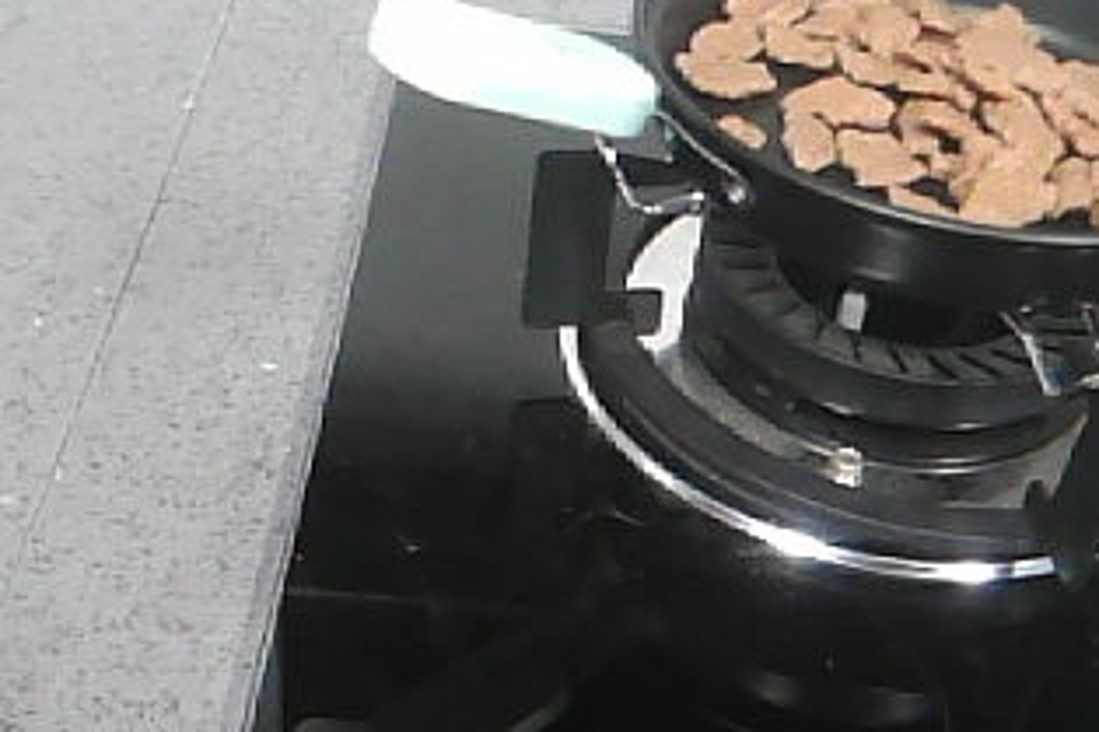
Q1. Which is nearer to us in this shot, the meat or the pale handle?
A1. The pale handle

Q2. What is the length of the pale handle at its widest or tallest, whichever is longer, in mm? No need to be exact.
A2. 63 millimeters

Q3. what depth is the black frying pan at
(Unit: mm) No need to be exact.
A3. 408 millimeters

